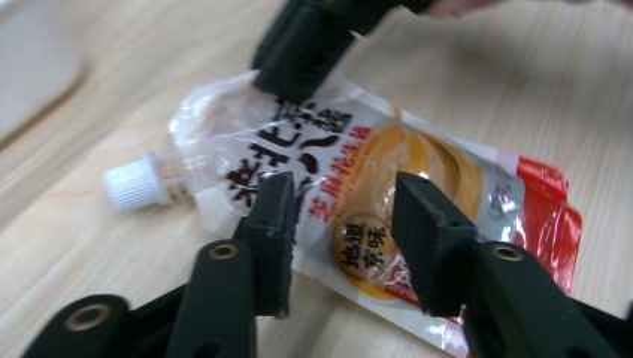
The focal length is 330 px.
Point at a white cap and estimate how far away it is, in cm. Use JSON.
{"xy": [135, 185], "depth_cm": 12.3}
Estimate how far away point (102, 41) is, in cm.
16.8
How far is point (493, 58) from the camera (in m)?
0.185
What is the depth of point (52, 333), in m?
0.050
